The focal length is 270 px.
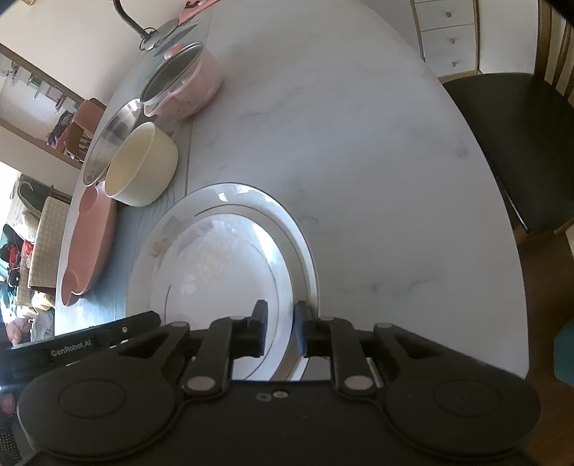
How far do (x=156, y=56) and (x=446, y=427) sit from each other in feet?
3.099

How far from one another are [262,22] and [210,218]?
431mm

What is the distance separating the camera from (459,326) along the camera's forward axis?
5.44 inches

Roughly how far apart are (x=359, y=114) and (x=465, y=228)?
5.40 inches

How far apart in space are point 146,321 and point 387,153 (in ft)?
0.747

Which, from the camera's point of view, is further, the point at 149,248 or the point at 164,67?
the point at 164,67

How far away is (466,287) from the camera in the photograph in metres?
0.142

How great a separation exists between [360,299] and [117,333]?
175 millimetres

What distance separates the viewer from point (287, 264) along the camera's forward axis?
156mm

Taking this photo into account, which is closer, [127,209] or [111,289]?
[111,289]

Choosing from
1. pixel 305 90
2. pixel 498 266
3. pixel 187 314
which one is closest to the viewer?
pixel 498 266

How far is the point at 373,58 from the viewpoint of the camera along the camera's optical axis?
0.750ft

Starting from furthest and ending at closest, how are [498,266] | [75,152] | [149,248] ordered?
1. [75,152]
2. [149,248]
3. [498,266]

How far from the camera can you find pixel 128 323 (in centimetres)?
16.1

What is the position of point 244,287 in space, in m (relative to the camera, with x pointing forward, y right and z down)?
(0.172, -0.025, 0.028)

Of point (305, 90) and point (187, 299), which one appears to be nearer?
point (187, 299)

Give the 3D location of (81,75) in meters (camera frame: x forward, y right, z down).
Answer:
(0.866, -1.028, -0.871)

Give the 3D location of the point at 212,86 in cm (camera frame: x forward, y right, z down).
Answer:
(30.1, -9.2, -21.0)

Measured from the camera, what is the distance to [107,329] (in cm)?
15.5

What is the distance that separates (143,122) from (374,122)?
1.147 ft

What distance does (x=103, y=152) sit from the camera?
0.423 meters

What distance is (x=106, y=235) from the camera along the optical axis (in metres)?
0.317

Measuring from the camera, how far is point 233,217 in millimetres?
187
